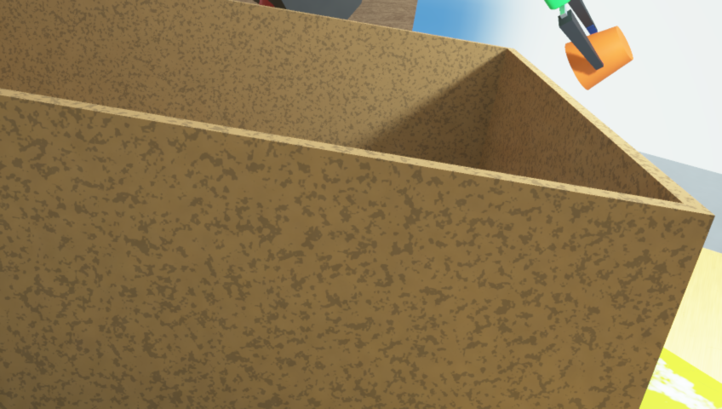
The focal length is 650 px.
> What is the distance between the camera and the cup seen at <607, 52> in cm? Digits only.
96.9
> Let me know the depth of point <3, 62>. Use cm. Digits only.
61.3
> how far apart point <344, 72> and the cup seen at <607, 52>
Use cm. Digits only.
54.1
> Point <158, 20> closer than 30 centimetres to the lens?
no
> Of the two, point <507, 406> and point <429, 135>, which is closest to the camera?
point <507, 406>
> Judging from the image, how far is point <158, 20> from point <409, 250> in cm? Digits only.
45.2
